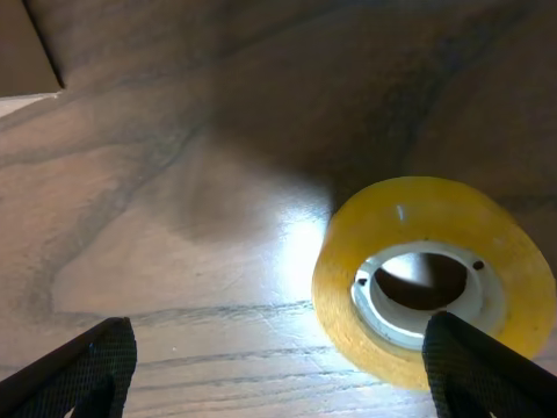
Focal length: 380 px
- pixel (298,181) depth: 4.2 inches
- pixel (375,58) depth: 3.6 inches
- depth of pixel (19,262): 5.8 inches
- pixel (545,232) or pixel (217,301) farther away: pixel (217,301)
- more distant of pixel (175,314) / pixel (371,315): pixel (175,314)
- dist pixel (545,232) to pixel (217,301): 3.9 inches
